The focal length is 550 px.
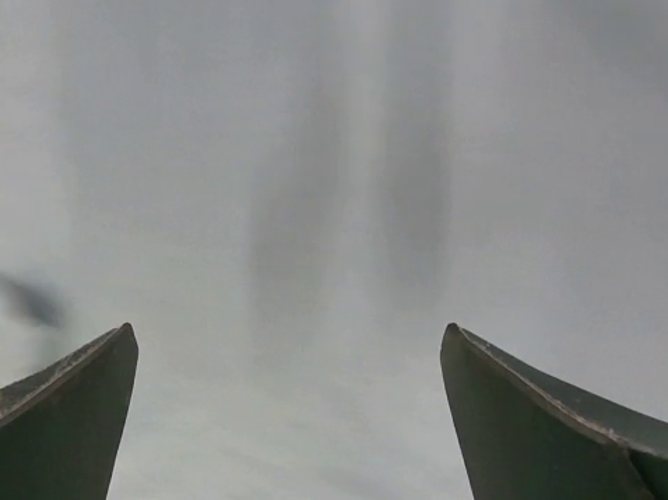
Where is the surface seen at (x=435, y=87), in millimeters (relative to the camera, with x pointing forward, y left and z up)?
(211, -38, 61)

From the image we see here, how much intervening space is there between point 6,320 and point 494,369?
0.679 ft

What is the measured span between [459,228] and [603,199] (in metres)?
0.06

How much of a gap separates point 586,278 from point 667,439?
0.15 m

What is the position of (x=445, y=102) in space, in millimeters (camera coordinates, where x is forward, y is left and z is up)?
(212, -42, 56)

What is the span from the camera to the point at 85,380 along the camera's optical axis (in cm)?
11.1

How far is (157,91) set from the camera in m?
0.21

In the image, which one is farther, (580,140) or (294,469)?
(294,469)

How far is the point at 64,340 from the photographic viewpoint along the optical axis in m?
0.23

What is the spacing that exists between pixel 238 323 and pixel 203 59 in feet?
0.35

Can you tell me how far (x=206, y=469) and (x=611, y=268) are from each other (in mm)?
190

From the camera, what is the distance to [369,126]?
214mm

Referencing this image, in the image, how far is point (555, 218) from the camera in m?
0.22

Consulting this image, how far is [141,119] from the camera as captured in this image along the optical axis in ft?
0.70

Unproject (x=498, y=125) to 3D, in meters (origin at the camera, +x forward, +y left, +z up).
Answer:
(0.214, -0.062, 0.047)

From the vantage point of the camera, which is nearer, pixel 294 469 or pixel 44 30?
pixel 44 30

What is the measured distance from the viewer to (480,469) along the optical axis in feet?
0.41

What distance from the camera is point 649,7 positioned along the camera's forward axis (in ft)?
0.68

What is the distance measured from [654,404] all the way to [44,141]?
272 millimetres

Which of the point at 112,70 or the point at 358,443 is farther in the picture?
the point at 358,443

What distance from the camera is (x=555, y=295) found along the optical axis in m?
0.22
